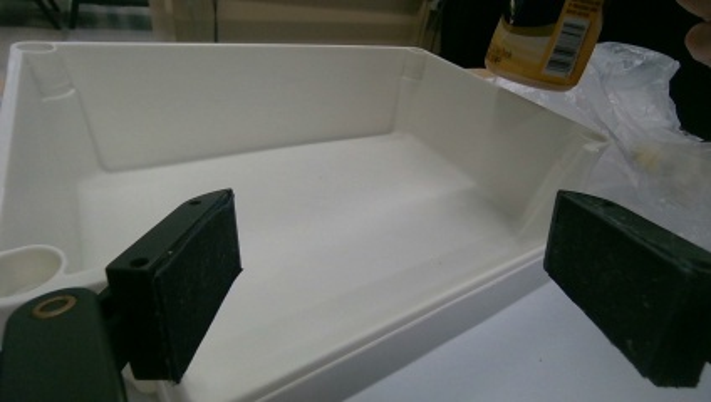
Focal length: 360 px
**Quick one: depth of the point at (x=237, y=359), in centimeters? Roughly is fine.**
~16 cm.

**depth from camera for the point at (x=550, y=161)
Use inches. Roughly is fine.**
~10 in.

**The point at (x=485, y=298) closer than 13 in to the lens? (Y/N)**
Y.

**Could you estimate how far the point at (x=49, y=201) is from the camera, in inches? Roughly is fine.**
~6 in.

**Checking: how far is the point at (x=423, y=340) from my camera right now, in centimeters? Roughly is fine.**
~17 cm.

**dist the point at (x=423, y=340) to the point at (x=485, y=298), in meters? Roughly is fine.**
~0.04 m.

